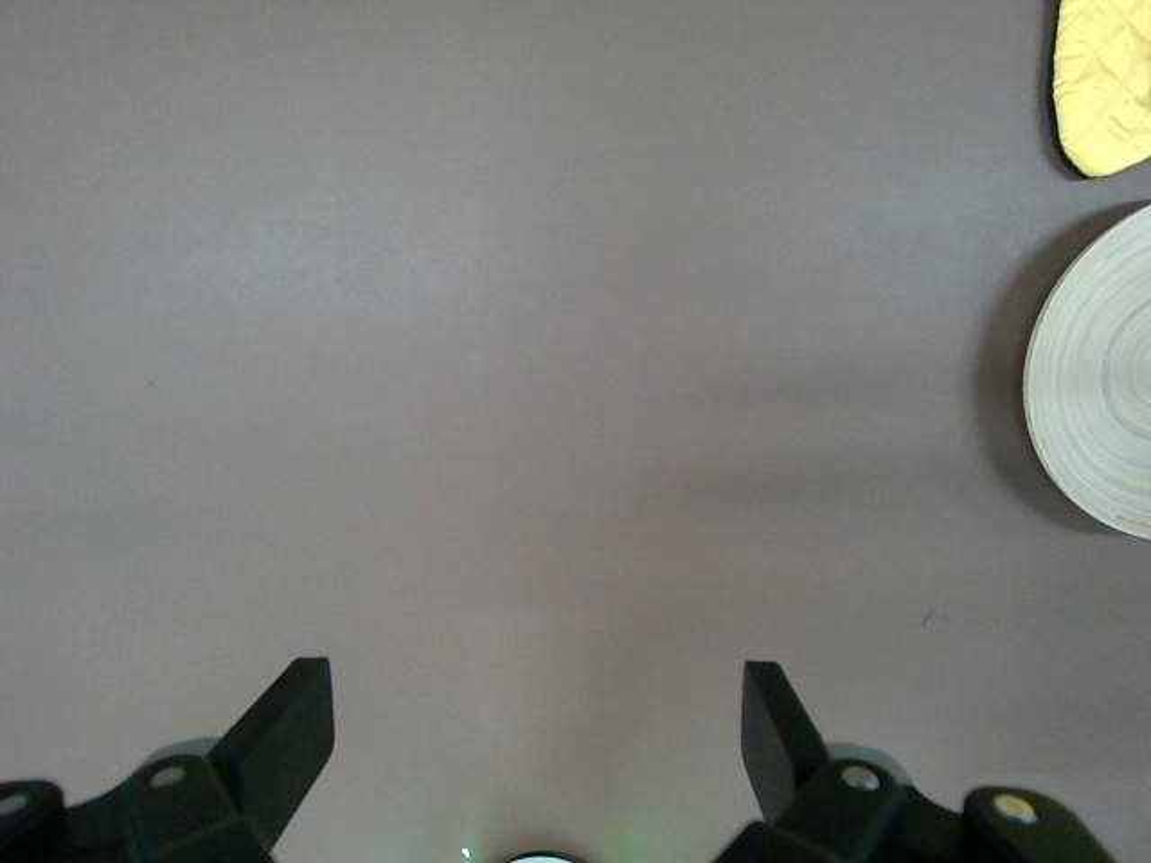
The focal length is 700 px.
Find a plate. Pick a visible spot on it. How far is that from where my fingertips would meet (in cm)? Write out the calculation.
Where the fingertips would meet: at (537, 702), depth ≈ 16.4 cm
Plate: at (1088, 351), depth ≈ 60.3 cm
Ahead = object depth − fingertip depth = 60.3 − 16.4 = 43.9 cm
Right of the fingertips ≈ 45.4 cm
Down from the fingertips ≈ -13.9 cm
Straight-line distance = √(ahead² + right² + down²) = √(43.9² + 45.4² + (-13.9)²) = 64.7 cm
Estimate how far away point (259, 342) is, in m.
0.616
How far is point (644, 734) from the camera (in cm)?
69.0
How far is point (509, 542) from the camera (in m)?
0.652
